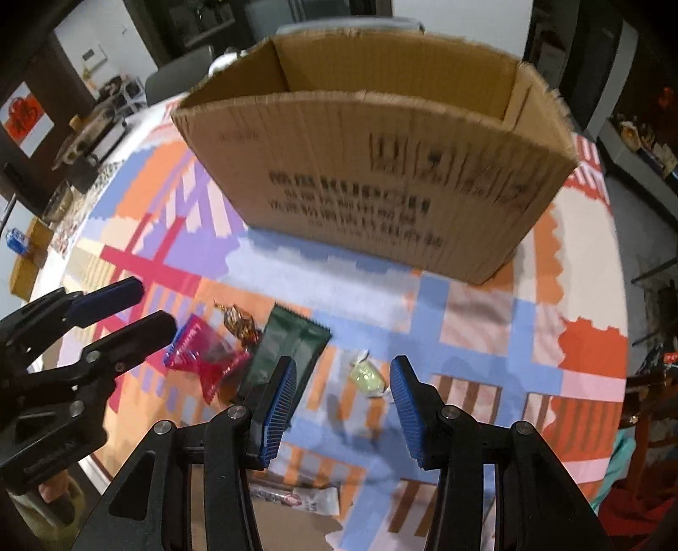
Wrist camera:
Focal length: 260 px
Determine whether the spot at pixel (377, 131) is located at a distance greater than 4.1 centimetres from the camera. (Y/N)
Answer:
Y.
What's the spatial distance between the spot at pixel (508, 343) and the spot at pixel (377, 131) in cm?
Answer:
18.9 centimetres.
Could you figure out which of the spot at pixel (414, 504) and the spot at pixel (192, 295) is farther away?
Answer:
The spot at pixel (192, 295).
